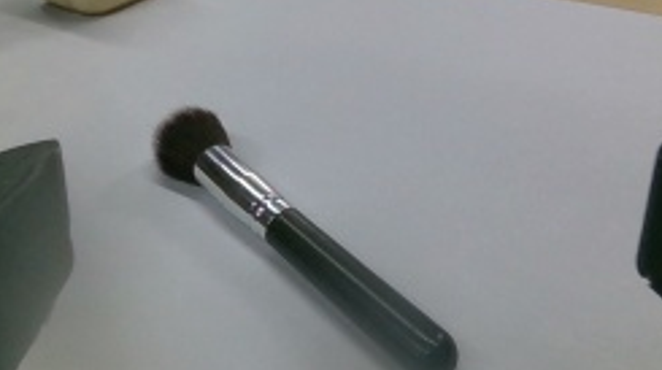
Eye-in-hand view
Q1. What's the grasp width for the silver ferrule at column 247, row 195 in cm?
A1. About 1.7cm across.

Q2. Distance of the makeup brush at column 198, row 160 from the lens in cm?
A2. About 24.9cm from the camera.

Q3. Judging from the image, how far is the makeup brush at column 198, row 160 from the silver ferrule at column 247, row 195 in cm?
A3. It comes to 3.3cm.

